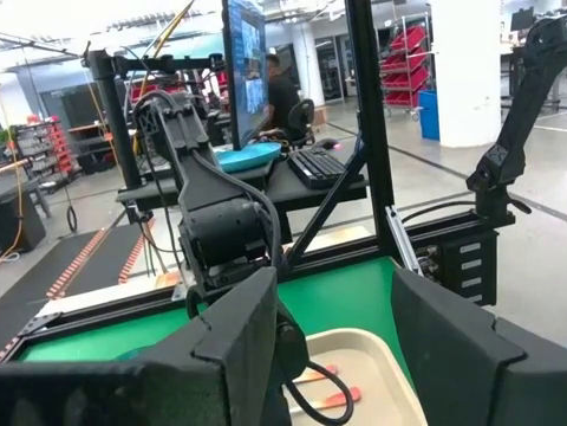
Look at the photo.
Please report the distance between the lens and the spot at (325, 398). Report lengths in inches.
18.9 inches
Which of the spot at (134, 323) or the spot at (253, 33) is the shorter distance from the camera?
the spot at (134, 323)
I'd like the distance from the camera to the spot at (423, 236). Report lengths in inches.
31.4 inches
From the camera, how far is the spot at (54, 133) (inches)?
194.9 inches
